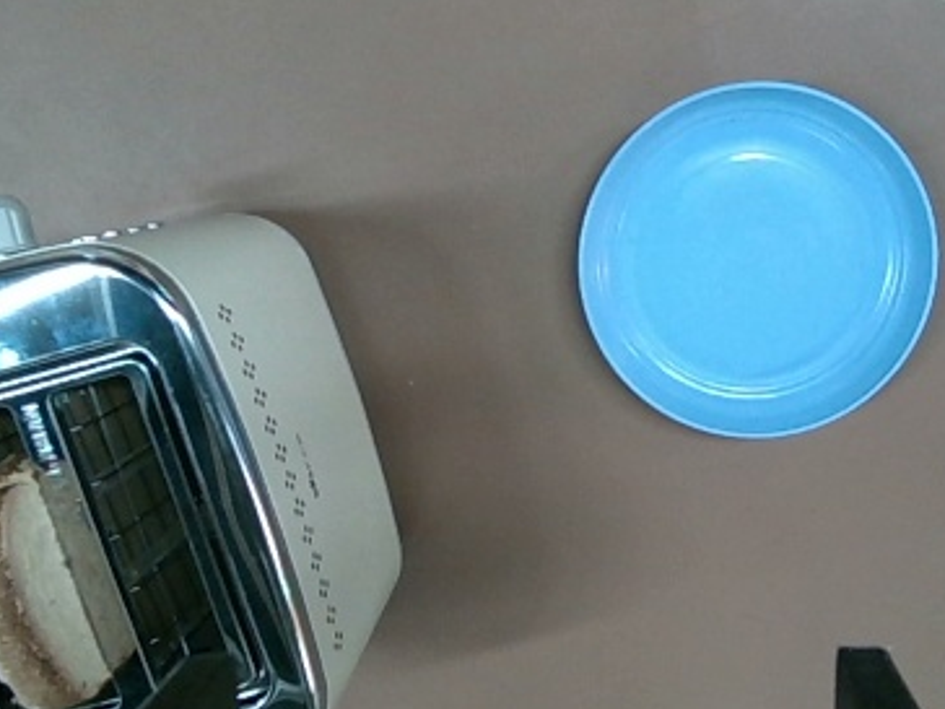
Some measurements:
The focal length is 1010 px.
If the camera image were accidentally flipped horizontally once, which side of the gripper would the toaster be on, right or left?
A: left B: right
B
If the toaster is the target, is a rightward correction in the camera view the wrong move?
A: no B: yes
B
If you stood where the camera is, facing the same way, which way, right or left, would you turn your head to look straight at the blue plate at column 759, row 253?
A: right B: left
A
